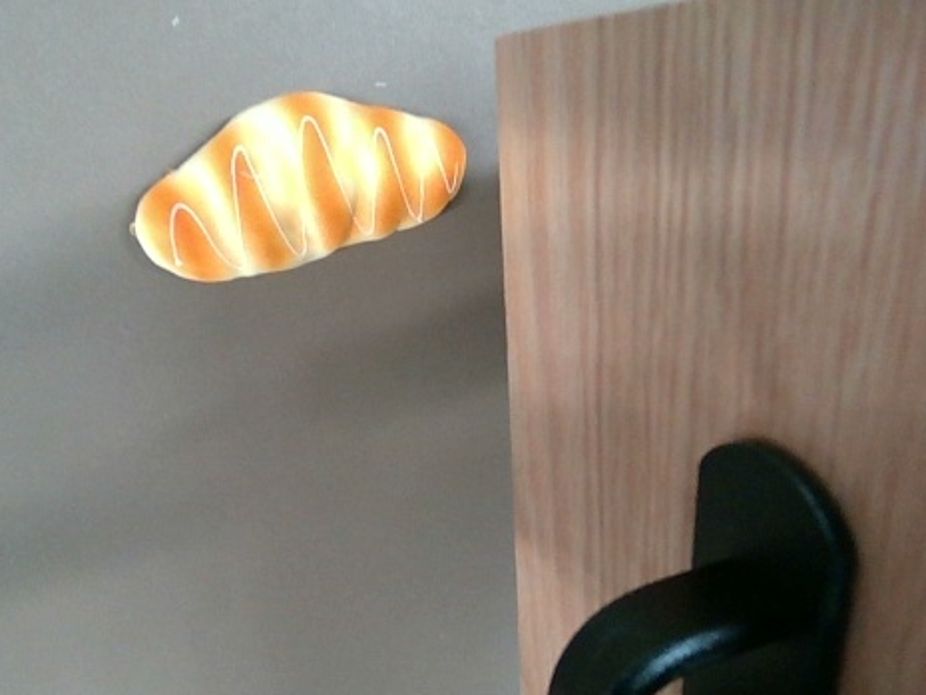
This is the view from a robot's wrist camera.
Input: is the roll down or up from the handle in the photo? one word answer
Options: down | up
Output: up
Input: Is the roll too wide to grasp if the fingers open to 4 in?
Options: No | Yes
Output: No
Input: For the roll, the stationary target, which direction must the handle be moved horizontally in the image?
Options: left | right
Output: left
